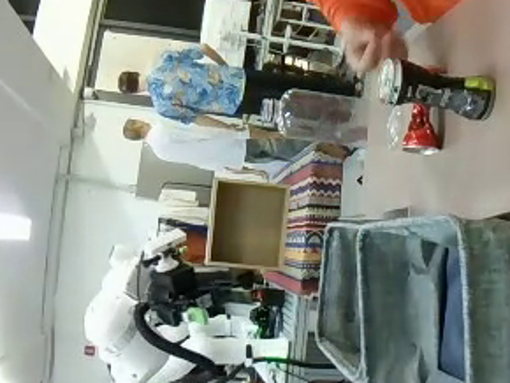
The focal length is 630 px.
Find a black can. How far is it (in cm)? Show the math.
Position in the image: (405, 83)
Edges: (381, 79), (493, 100)
Span in pixels = sqrt((493 - 381)^2 + (100 - 79)^2) = 114 px
True span ≈ 13.4 cm
Distance from the camera = focal length * true span / span in pixels = 630 * 13.4 / 114 = 74.1 cm
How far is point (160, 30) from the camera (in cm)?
573.0
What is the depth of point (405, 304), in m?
0.795
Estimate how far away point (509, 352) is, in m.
0.515
